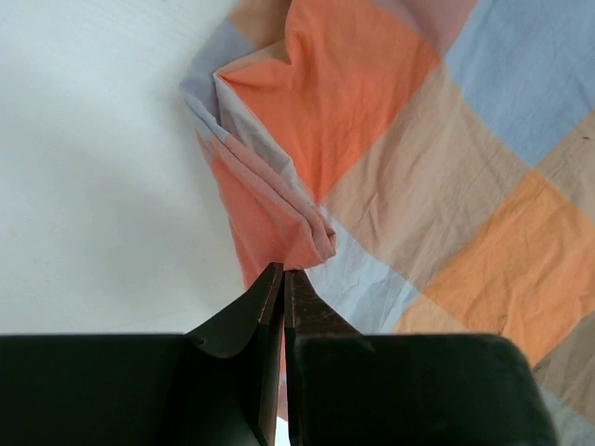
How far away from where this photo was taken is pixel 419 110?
0.221 meters

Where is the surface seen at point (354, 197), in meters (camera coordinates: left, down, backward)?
(-0.035, -0.016, -0.232)

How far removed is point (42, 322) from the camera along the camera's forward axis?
0.817ft

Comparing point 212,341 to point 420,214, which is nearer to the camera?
point 212,341

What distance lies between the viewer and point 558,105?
22.6cm

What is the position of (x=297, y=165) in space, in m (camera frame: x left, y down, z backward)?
(0.000, -0.033, -0.218)

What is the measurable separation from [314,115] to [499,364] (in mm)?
197

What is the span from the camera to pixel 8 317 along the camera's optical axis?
0.248 meters

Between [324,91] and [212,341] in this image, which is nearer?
[212,341]

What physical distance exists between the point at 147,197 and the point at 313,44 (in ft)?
0.448

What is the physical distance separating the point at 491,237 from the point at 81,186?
0.262 m

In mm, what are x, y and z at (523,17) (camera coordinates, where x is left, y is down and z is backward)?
(-137, -124, -225)

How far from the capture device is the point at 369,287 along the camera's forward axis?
23.6cm

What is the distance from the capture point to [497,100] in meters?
0.225

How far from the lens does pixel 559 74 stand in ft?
0.745

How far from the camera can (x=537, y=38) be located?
0.744 feet

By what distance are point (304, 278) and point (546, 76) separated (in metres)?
0.212

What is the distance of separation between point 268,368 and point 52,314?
22.4 centimetres

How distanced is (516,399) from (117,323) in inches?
10.48

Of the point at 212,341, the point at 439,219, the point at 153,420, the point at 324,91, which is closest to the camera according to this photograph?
the point at 153,420

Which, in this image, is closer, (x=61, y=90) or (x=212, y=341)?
(x=212, y=341)

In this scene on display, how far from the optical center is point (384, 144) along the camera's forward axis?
225 millimetres

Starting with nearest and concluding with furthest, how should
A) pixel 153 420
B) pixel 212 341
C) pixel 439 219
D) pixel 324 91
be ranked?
1. pixel 153 420
2. pixel 212 341
3. pixel 324 91
4. pixel 439 219
